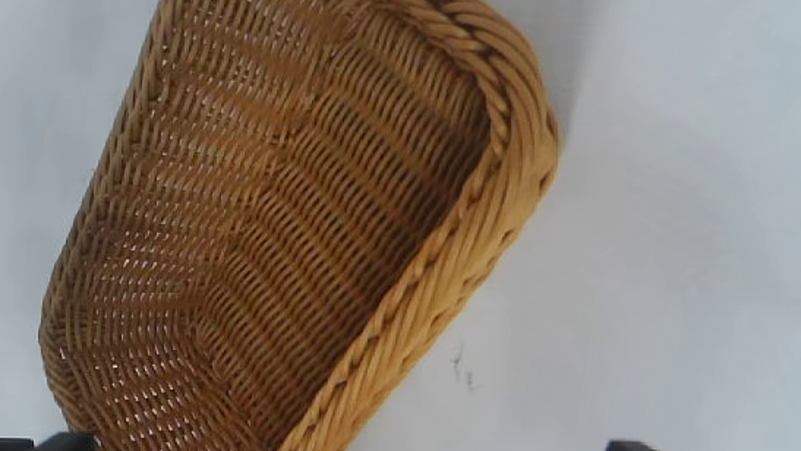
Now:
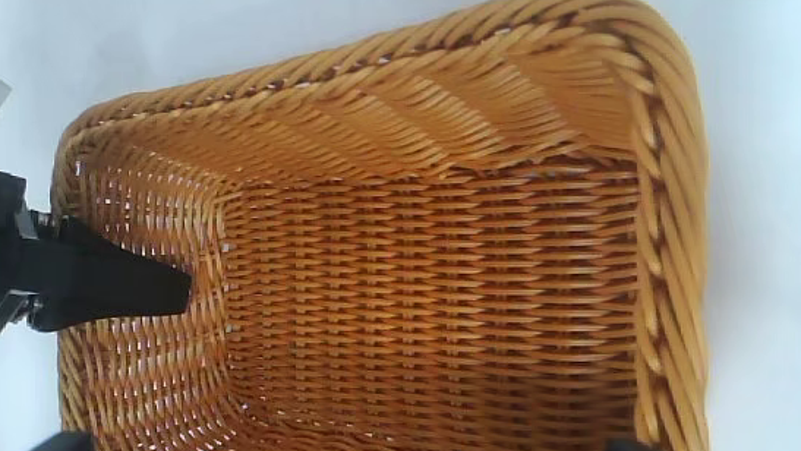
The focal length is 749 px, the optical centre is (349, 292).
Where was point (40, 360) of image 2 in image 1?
hidden
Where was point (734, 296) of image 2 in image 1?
[754, 293]
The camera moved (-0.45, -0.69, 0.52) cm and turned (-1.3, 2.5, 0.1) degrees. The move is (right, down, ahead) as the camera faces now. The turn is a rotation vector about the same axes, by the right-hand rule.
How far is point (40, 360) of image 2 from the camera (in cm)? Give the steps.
In image 1: hidden, so can't triangulate
Estimated depth ≈ 50.8 cm
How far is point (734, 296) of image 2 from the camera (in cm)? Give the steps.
In image 1: (754, 293)
Lens distortion: small
Corrected for the turn = (754, 293) rotated by (1.3, -2.5, -0.1) degrees = (713, 276)
Disparity in x = 713 − 734 = -21 px
Pixels from centre = 713 − 349 = 364 px
Depth = (focal length × move right − pixels from centre × move ahead) / disparity = (749 × (-0.45) − 364 × 0.52) / (-21) = (-337.05 − 189.28) / (-21) = -526.33 / (-21) = 25.1 cm
